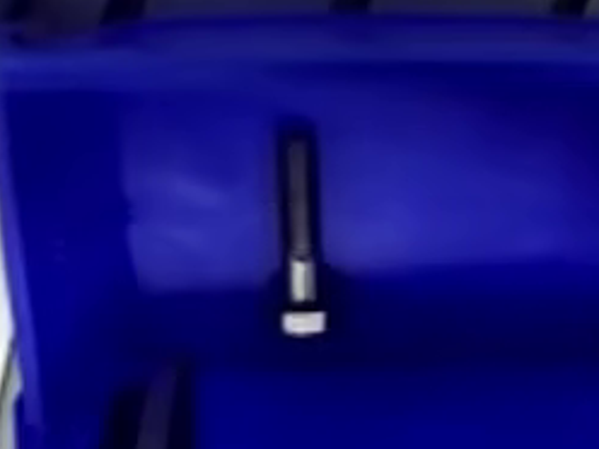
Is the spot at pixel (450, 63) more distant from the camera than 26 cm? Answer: Nope.
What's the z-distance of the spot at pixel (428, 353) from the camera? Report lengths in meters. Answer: 0.243 m.
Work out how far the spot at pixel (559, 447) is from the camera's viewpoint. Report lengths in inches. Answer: 8.0 in.
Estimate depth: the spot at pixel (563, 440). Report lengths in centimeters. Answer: 20.7 cm.
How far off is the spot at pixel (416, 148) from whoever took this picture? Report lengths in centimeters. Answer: 22.5 cm.
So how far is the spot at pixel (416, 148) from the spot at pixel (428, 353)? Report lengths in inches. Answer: 2.2 in.
